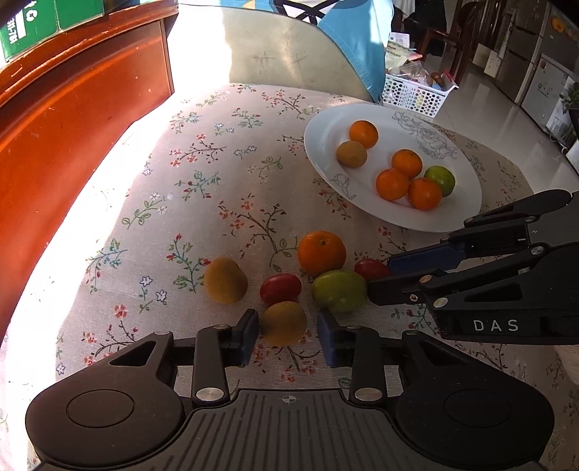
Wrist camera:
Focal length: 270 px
The breadth of the orange at (320,250) is about 0.03 meters.
The z-distance from the camera to the plate at (401,129) is 0.30 meters.
